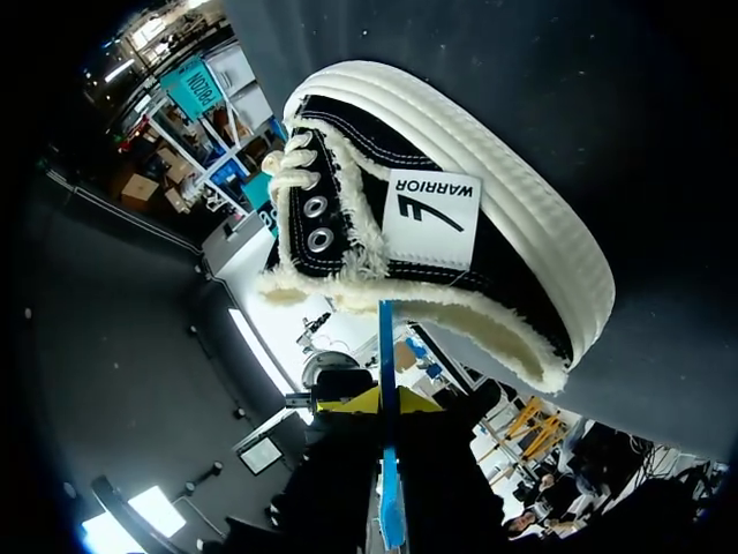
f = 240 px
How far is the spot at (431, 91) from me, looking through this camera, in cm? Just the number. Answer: 8.4
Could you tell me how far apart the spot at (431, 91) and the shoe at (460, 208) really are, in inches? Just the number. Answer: 2.6
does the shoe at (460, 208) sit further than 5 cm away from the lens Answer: yes
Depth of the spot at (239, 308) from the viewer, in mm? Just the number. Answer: 3098
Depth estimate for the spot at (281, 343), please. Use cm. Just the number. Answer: 307.3
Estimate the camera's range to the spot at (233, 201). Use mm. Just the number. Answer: 2533
